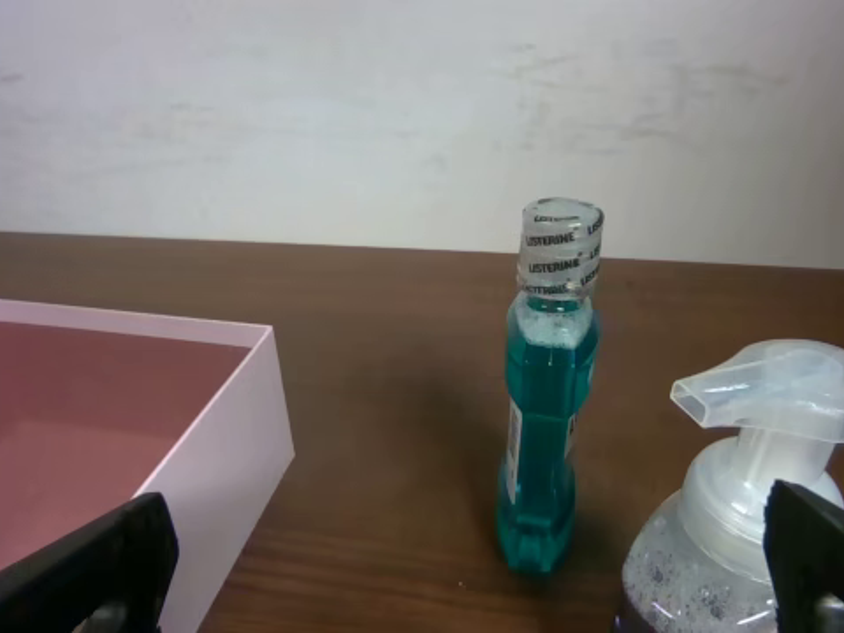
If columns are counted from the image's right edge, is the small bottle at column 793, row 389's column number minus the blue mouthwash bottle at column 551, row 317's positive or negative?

Negative.

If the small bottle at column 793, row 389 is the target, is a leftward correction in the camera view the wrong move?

Yes.

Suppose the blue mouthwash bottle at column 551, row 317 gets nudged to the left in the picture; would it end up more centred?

Yes.

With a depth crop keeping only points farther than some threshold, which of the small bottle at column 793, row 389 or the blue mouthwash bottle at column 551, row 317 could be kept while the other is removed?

The blue mouthwash bottle.

